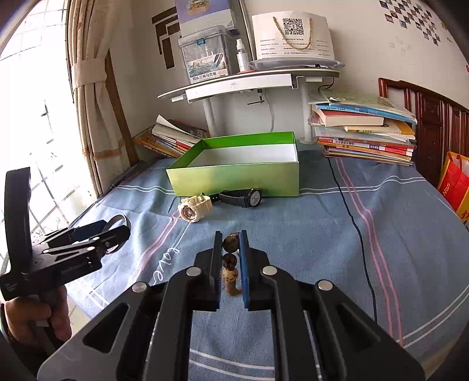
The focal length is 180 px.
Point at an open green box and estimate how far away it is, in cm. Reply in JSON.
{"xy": [234, 177], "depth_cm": 33.9}
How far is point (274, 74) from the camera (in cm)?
31.0
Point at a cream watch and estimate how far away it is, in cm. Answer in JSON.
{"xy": [193, 209], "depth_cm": 30.4}
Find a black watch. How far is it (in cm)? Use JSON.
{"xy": [246, 197], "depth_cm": 31.7}
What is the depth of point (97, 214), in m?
0.412
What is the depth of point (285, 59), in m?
0.328
